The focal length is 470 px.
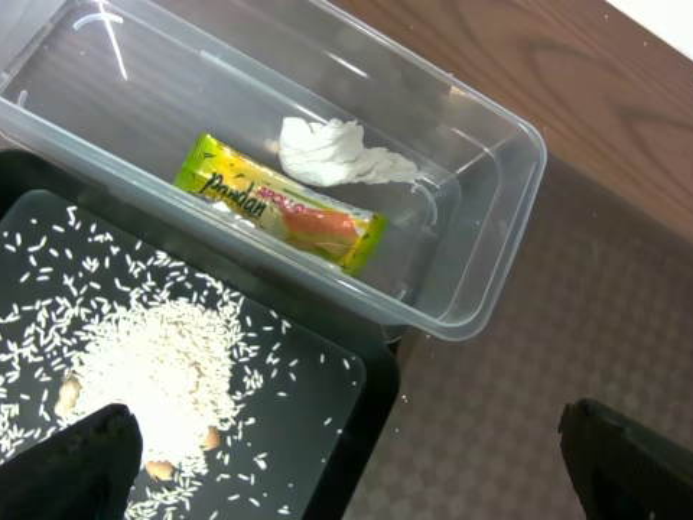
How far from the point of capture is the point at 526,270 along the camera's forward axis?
36.1 cm

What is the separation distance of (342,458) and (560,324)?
0.637 ft

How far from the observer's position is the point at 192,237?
29.3 centimetres

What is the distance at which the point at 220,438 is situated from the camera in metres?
0.29

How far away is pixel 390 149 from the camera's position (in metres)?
0.33

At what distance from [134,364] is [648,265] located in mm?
400

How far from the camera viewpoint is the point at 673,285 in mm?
391

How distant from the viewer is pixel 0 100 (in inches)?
7.80

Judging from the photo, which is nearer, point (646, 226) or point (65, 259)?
point (65, 259)

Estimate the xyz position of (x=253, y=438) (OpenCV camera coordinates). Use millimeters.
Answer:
(-58, 111, 291)

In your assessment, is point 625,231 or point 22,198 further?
point 625,231

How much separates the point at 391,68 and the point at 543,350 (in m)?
0.23

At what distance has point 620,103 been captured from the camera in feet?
1.37

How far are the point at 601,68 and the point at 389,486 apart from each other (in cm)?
39.8

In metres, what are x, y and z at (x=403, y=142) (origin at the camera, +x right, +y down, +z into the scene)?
(0.040, -0.083, 0.330)

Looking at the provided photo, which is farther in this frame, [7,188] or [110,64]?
[110,64]

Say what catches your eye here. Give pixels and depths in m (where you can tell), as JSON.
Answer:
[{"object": "black tray", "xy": [365, 397], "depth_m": 0.310}, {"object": "clear tub", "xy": [504, 217]}, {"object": "crumpled white tissue", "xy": [337, 152], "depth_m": 0.303}, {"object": "yellow-green wrapper", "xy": [279, 202], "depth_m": 0.309}]

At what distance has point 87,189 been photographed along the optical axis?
283 mm
